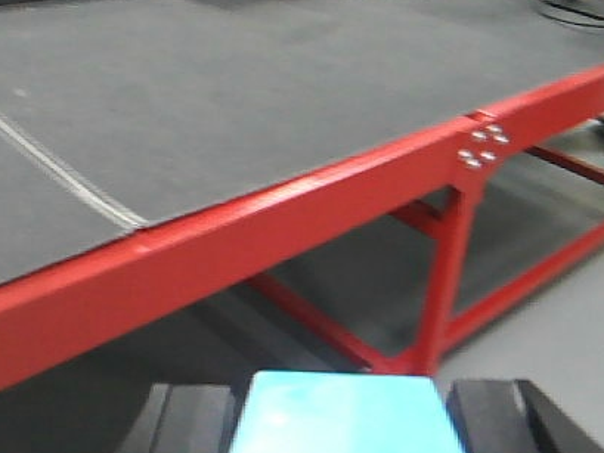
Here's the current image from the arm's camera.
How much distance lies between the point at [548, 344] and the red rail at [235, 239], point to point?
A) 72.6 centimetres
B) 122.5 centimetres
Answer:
B)
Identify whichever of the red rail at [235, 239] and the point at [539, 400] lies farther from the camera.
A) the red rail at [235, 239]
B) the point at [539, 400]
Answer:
A)
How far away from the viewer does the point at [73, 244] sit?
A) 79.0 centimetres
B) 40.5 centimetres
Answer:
A)
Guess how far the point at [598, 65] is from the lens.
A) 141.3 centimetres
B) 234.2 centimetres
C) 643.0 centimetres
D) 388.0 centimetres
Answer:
A)
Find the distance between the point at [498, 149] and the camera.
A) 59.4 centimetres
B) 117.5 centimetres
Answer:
B)
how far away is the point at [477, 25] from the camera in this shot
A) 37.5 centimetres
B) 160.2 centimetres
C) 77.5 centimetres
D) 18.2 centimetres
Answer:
B)
